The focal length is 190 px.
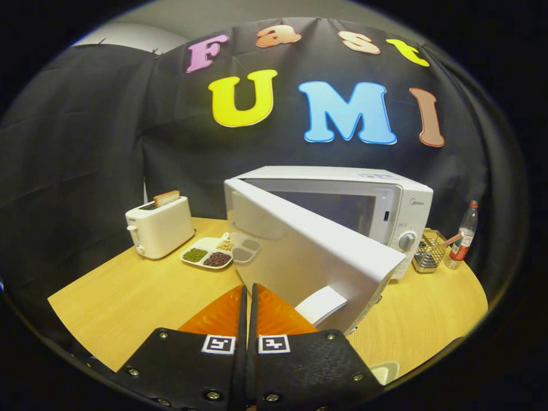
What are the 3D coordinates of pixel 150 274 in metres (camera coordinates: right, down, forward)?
(-0.314, 0.205, 0.375)

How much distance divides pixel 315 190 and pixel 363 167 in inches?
16.40

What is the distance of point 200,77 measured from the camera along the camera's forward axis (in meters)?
0.64

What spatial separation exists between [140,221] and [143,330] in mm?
318

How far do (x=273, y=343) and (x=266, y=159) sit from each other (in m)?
0.70

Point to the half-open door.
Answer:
(306,251)

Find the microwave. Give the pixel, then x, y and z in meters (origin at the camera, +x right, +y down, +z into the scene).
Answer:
(386,200), at (0.193, -0.013, 0.280)

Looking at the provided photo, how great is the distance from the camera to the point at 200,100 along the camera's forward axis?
67.8 centimetres

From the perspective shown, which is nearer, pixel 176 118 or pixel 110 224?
pixel 110 224

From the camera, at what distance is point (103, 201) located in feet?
1.88

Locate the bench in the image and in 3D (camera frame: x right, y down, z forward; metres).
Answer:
(123, 302), at (-0.327, 0.248, 0.255)

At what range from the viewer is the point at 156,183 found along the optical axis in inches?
32.20

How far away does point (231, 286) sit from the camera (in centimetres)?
35.8

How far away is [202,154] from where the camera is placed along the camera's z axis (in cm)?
74.5

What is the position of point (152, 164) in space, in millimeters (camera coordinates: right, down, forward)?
(-611, -253, 790)

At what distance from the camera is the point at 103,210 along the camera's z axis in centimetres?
57.6

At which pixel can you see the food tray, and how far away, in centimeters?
(214,251), 50.0 centimeters

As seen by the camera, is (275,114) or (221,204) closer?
(275,114)

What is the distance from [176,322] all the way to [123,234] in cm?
73.1

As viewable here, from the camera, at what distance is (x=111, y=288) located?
11.39 inches

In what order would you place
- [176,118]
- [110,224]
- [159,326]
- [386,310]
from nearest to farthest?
[159,326], [386,310], [110,224], [176,118]
